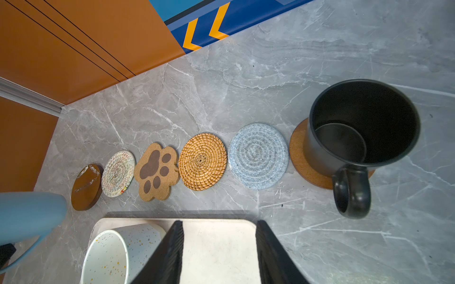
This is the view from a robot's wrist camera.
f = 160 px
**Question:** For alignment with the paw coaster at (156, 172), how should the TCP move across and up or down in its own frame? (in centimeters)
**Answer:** Left: 13.8 cm, down: 13.1 cm

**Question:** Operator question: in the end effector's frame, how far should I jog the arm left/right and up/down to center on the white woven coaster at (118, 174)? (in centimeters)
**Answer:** Left: 24.6 cm, down: 16.2 cm

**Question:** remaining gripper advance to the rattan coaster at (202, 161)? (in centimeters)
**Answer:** Roughly 19.8 cm

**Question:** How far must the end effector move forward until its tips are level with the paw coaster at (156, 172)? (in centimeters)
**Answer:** Roughly 21.7 cm

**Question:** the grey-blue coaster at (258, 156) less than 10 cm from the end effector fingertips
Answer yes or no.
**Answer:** No

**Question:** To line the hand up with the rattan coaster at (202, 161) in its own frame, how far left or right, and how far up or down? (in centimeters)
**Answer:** Left: 3.6 cm, down: 9.3 cm

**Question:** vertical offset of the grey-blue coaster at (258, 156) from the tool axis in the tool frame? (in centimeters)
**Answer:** Down: 6.3 cm

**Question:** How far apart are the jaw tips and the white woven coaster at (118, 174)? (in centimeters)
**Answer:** Roughly 38.6 cm

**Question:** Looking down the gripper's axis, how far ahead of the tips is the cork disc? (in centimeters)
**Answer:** Roughly 12.8 cm

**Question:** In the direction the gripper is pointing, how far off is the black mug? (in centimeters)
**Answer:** Roughly 12.4 cm

